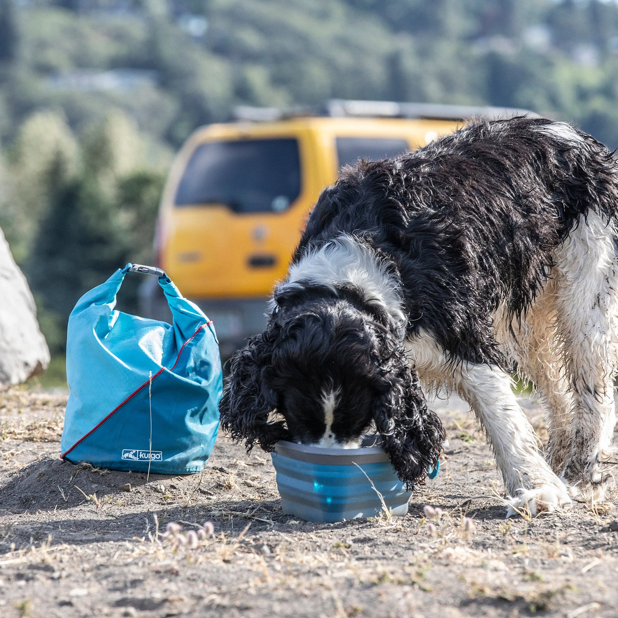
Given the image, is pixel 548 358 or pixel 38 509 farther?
pixel 548 358

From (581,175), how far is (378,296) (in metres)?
1.37

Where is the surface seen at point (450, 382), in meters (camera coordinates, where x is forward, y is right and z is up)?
(3.55, 0.61, -0.31)

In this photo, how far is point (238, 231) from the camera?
8.88 metres

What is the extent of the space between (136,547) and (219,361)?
1244 mm

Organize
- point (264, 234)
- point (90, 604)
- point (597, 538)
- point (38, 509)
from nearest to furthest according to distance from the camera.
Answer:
point (90, 604)
point (597, 538)
point (38, 509)
point (264, 234)

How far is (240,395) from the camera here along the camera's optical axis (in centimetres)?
339

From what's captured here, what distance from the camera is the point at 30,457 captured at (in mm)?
4230

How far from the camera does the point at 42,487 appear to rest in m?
3.74

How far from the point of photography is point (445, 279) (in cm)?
341

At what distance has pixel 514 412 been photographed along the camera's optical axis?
3477 mm

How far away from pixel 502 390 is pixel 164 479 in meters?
1.59

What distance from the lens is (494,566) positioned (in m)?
2.53

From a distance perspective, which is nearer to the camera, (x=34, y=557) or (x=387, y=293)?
(x=34, y=557)

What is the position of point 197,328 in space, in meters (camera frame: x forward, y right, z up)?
(3.85, -0.52, -0.09)

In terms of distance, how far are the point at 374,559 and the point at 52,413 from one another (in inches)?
118

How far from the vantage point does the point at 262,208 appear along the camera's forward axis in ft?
29.0

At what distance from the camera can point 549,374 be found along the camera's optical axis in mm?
4469

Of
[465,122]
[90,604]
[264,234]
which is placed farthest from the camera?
[264,234]

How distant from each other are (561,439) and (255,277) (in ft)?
16.3

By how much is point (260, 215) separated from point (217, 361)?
16.7 feet

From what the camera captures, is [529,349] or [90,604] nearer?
[90,604]

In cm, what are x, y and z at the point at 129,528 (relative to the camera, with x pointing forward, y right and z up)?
(326, -70, -86)
